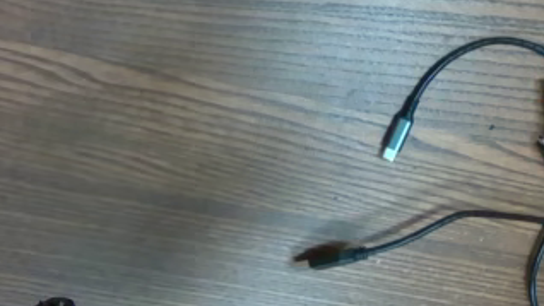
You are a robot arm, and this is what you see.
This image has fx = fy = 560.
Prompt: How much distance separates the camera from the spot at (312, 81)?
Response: 13.6 inches from the camera.

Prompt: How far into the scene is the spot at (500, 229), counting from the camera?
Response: About 14.3 inches from the camera.

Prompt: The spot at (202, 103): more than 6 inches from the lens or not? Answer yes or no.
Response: Yes

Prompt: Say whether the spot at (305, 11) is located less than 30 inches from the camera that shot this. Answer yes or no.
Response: Yes

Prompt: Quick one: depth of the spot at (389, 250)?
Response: Looks like 14.3 inches.

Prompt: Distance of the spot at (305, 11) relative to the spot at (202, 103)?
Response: It comes to 3.3 inches.

